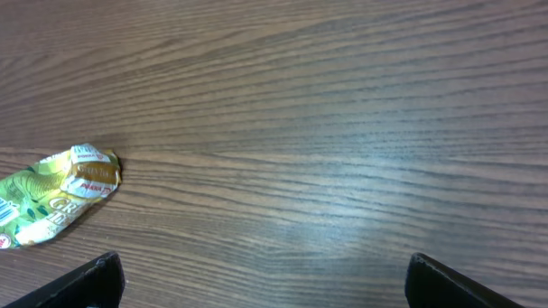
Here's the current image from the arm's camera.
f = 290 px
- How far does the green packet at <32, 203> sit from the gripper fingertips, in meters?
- about 0.254 m
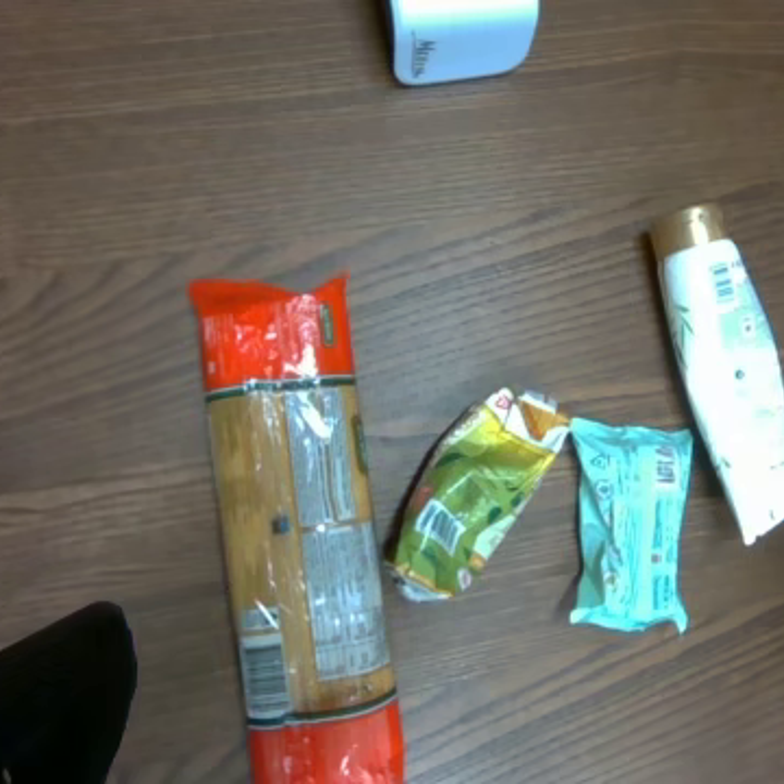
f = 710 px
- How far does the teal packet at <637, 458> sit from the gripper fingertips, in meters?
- about 0.359 m
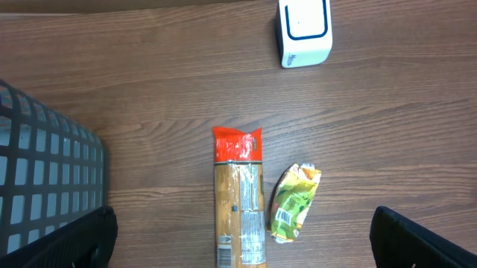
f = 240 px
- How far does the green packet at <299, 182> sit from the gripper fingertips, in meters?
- about 0.331 m
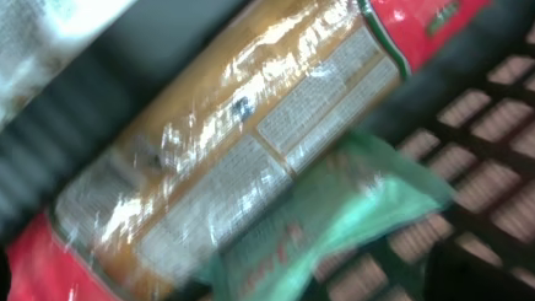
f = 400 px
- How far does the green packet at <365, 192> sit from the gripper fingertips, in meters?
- about 0.103 m
